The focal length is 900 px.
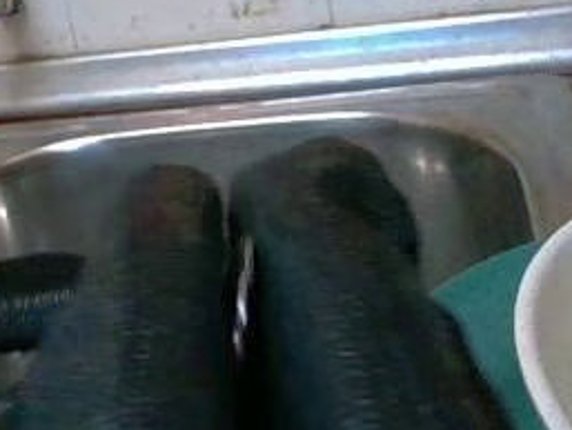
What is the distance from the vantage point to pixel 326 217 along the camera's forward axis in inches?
3.25

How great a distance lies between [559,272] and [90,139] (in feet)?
1.256

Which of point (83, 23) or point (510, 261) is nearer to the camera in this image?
point (510, 261)

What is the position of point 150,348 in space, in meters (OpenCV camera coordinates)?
(-0.010, 0.010, 0.065)

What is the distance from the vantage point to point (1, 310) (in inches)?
5.96

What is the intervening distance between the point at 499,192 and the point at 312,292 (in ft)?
1.253

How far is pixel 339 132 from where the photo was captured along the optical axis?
0.511m

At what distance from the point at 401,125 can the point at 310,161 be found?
407mm

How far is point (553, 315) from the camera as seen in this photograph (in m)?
0.213

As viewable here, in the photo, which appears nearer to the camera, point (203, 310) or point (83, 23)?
point (203, 310)

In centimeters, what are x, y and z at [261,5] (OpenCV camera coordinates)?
(-1.7, -13.9, 58.6)

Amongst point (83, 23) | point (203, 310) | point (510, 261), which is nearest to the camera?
point (203, 310)

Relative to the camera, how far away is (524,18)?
544mm

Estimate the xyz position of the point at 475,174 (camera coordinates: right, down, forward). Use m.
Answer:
(0.092, -0.021, 0.465)

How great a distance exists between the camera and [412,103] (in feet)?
1.668

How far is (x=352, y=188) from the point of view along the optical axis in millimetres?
91

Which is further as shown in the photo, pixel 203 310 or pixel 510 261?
pixel 510 261

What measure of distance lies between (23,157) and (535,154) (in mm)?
303

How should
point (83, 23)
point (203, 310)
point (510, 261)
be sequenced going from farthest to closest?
point (83, 23) > point (510, 261) > point (203, 310)

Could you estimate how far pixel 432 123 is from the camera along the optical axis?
0.484 meters

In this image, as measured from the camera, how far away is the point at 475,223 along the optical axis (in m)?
0.473

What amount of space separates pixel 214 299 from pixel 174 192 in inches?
0.70
